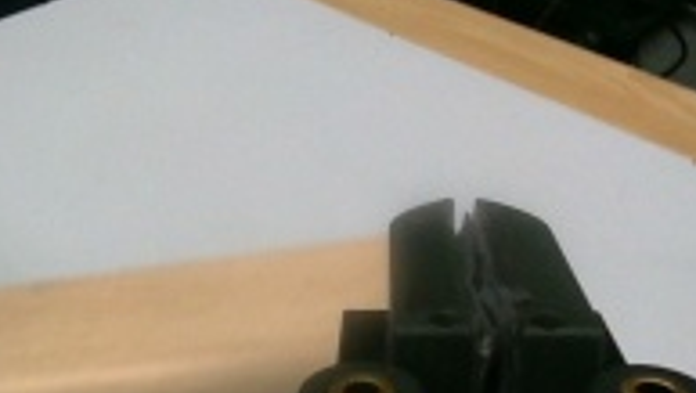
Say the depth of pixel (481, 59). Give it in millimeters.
roughly 497 mm

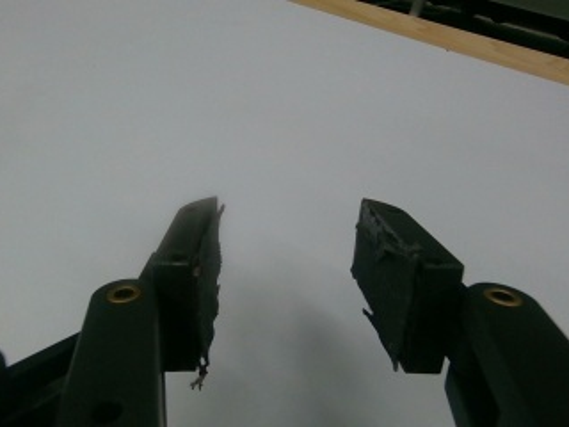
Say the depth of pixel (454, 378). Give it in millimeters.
roughly 75 mm

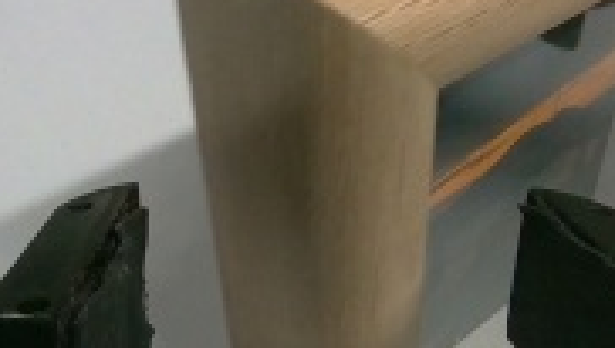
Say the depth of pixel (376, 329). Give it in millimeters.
roughly 86 mm

